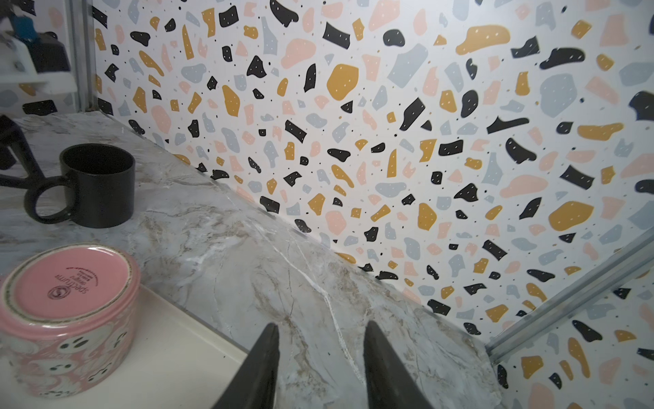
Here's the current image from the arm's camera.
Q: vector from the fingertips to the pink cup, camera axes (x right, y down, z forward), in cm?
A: -20.8, 2.0, 9.6
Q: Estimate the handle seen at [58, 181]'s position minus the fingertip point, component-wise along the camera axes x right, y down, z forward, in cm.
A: -34.7, -7.7, 20.9
